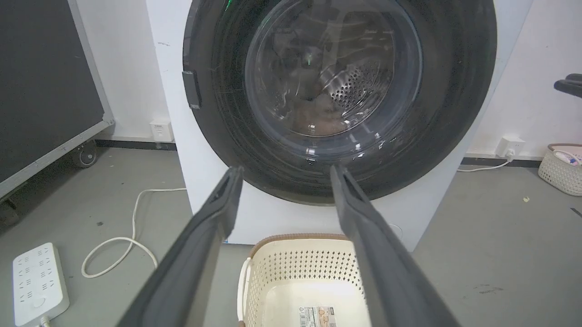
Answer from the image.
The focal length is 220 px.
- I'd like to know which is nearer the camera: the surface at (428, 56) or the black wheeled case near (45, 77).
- The surface at (428, 56)
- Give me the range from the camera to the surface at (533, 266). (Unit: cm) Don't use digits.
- Sixty-two centimetres
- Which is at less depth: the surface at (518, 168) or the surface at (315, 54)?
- The surface at (315, 54)
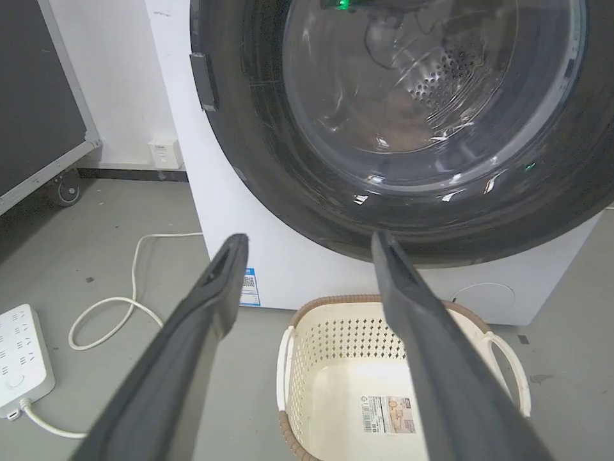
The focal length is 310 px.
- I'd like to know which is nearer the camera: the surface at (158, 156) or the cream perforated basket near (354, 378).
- The cream perforated basket near (354, 378)
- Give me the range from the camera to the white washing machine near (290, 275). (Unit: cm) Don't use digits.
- Fifty-eight centimetres
